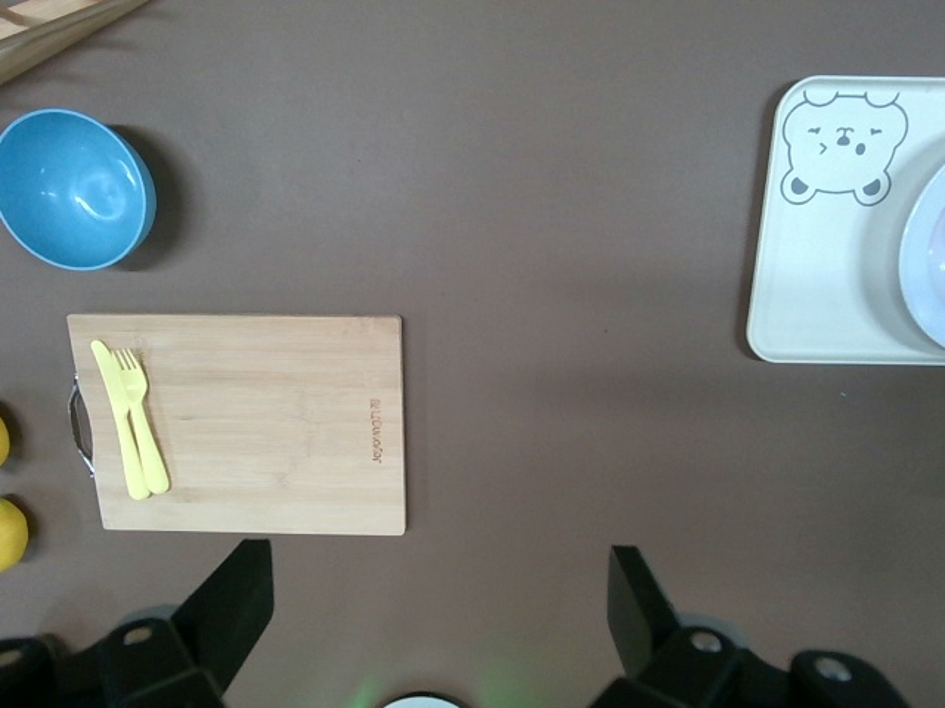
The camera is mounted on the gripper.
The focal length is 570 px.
**Question:** Depth reading at the bamboo cutting board?
**Answer:** 588 mm

**Question:** how wide the bamboo cutting board is?
**Answer:** 329 mm

